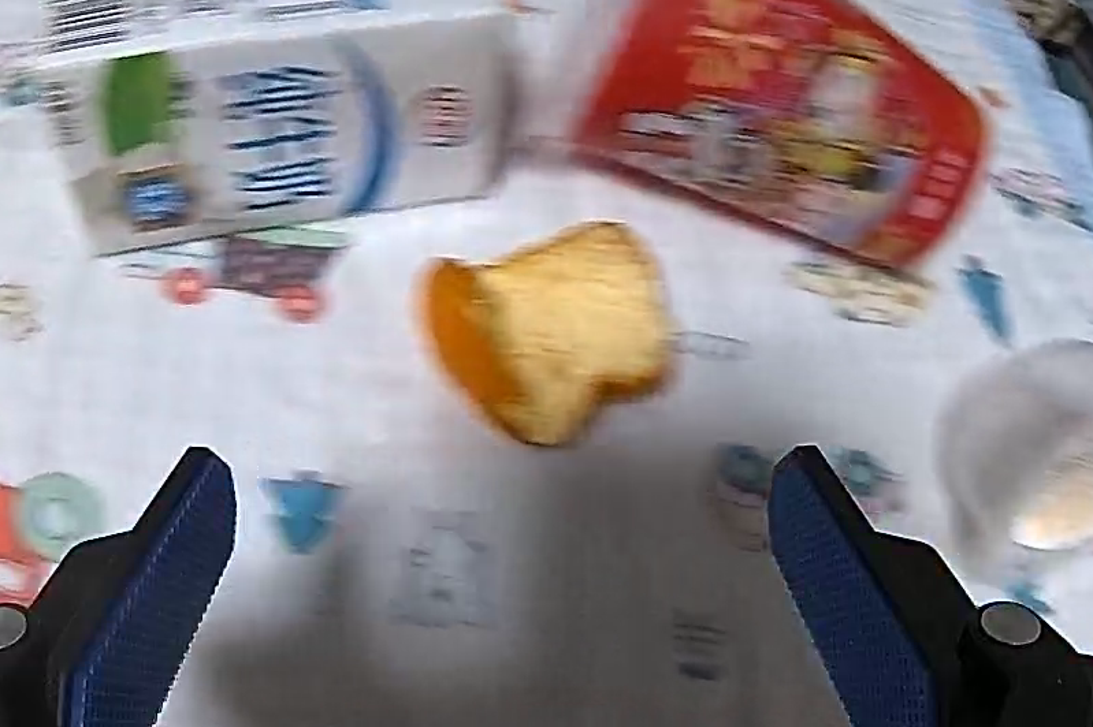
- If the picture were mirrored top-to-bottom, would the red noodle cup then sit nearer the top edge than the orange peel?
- no
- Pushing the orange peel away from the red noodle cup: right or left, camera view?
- left
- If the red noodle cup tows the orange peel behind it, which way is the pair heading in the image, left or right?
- right
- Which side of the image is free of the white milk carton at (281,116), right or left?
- right
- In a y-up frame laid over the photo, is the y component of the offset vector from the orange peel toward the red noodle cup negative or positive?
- positive
